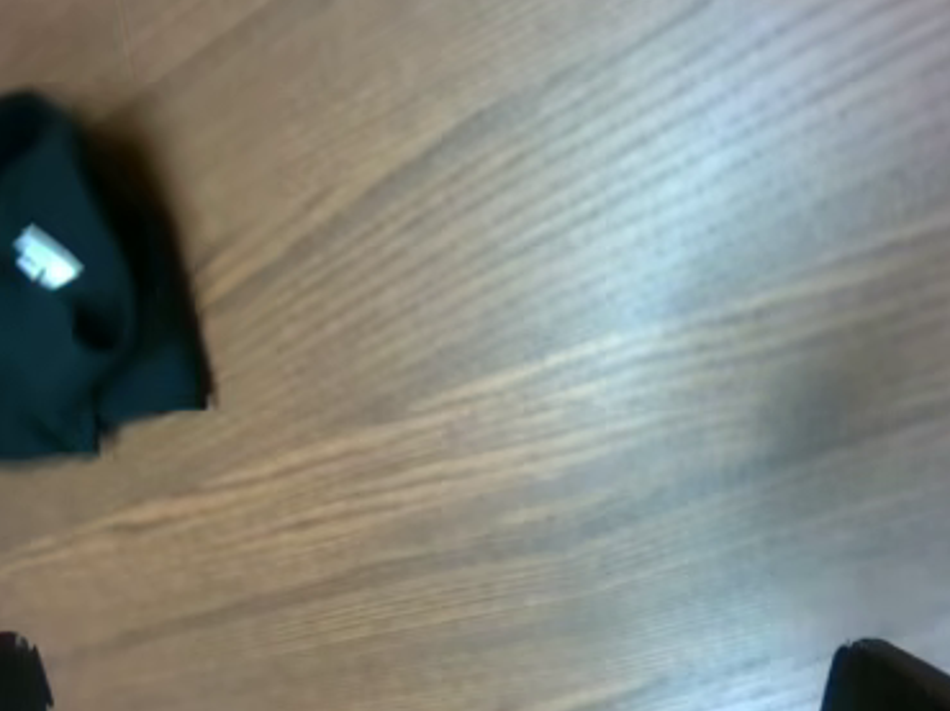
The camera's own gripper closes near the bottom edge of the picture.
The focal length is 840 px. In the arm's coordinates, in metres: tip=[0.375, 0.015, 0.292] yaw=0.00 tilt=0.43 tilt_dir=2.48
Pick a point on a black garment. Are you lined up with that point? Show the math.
Black garment: pixel (39, 365)
Spot straight below the gripper: (667, 348)
Offset right in the picture ~ -0.326 m
Offset up in the picture ~ -0.020 m
Picture right, in the arm's axes = (cos(yaw), sin(yaw)) = (cos(0.00), sin(0.00)) = (1.000, 0.000)
Picture up, in the arm's axes = (-sin(yaw), cos(yaw)) = (0.000, 1.000)
Move = offset right * picture right + offset up * picture up = -0.326 * (1.000, 0.000) + (-0.020) * (0.000, 1.000) = (-0.326, -0.020) m
Target = tip + move = (0.375, 0.015) + (-0.326, -0.020) = (0.049, -0.005) m
Length of the move = sqrt((-0.326)**2 + (-0.020)**2) = 0.327 m
Lined up (within 0.02 m)? 0.327 >= 0.02, so no
